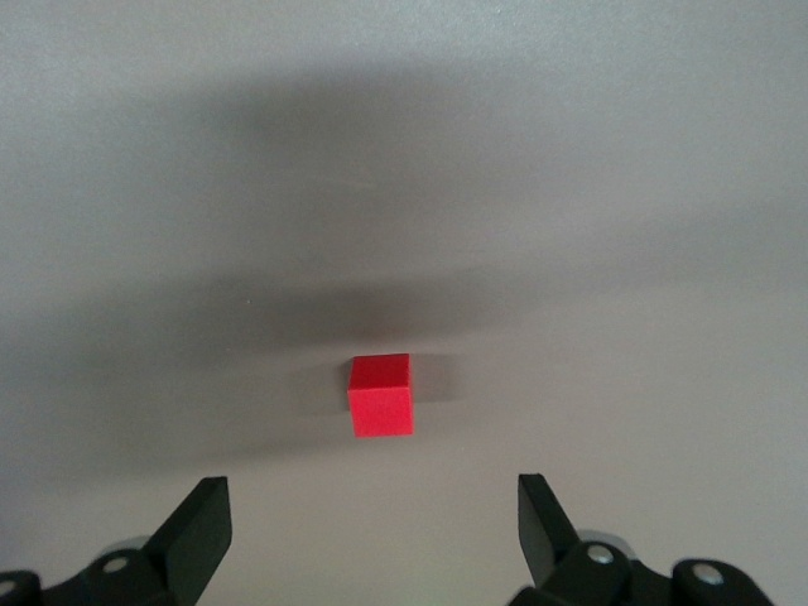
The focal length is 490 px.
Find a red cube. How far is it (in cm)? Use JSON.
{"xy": [380, 388], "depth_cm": 27.5}
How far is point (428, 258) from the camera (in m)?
0.28
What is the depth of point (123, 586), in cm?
9.6
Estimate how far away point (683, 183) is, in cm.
25.5
